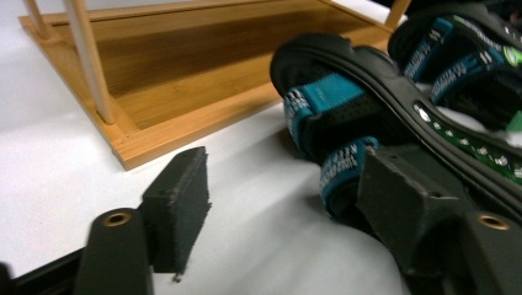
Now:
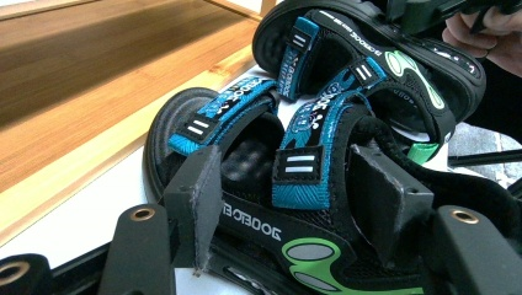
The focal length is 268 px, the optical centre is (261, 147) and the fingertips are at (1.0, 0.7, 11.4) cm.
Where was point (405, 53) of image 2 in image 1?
[519, 50]
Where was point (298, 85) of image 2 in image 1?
[423, 69]
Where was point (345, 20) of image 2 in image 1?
[474, 23]
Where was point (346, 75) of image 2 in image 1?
[470, 58]
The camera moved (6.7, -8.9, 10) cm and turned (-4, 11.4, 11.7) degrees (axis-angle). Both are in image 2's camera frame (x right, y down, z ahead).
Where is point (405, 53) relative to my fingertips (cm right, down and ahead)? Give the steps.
In image 1: (519, 50)
Lens distortion: small
Corrected for the turn = (519, 50) rotated by (4, -11.4, -11.7) degrees = (416, 4)
Disparity in y = 4 − 53 = -49 px
Pixels from centre = 4 − 147 = -143 px
Depth = (focal length × move down − pixels from centre × move ahead) / disparity = (268 × (-8.9) − (-143) × 10) / (-49) = (-2385.2 − (-1430)) / (-49) = -955.2 / (-49) = 19.5 cm
Right of the camera ≈ 10.6 cm
Down from the camera ≈ -7.0 cm
From the fingertips = (right, down, depth) − fingertips = (10.6, -7.0, 19.5) − (1.0, 0.7, 11.4) = (9.6, -7.7, 8.1) cm
Between the fingers? no
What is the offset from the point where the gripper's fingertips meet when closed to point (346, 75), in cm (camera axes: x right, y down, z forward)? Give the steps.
In image 1: (470, 58)
Lens distortion: small
Corrected for the turn = (470, 58) rotated by (4, -11.4, -11.7) degrees = (379, 16)
Disparity in y = 16 − 75 = -59 px
Pixels from centre = 16 − 147 = -131 px
Depth = (focal length × move down − pixels from centre × move ahead) / disparity = (268 × (-8.9) − (-131) × 10) / (-59) = (-2385.2 − (-1310)) / (-59) = -1075.2 / (-59) = 18.2 cm
Right of the camera = (x − centre x) × depth / focal length = (346 − 261) × 18.2 / 268 = 5.8 cm
Down from the camera = (y − centre y) × depth / focal length = (75 − 147) × 18.2 / 268 = -4.9 cm
From the fingertips = (right, down, depth) − fingertips = (5.8, -4.9, 18.2) − (1.0, 0.7, 11.4) = (4.8, -5.6, 6.8) cm
Between the fingers? no
